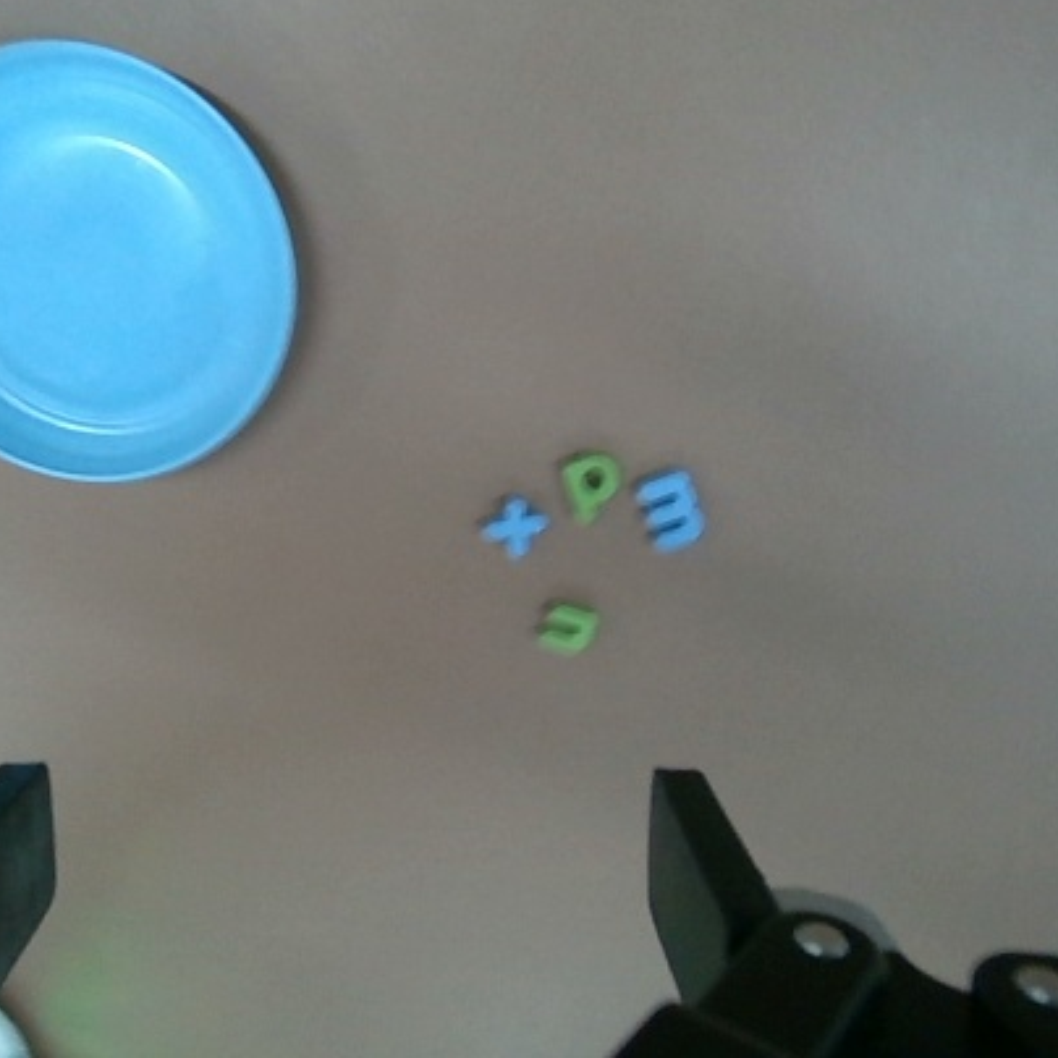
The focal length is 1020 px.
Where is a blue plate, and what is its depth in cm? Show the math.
Position in the image: (77, 260)
Edges: (77, 43), (77, 477)
Apparent size = 477 - 43 = 434 px
True size ≈ 19.8 cm
Distance from the camera = focal length * true size / apparent size = 1020 * 19.8 / 434 = 46.5 cm
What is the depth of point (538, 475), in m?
0.50
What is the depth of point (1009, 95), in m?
0.44
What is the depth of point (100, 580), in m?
0.54
